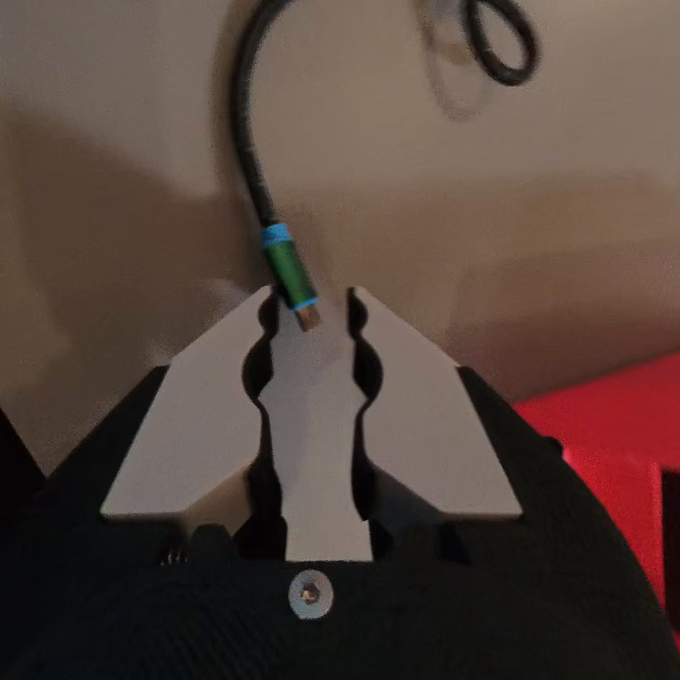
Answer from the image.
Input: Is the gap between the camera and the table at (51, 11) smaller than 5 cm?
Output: no
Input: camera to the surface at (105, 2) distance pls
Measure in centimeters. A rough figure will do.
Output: About 13 cm.
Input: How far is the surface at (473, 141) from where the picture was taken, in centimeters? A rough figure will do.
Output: Depth: 20 cm.
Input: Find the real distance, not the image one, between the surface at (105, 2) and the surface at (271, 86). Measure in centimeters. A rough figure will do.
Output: Roughly 6 cm in a straight line.
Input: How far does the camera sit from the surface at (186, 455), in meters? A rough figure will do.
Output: 0.07 m from the camera.
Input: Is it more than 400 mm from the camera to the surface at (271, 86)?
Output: no
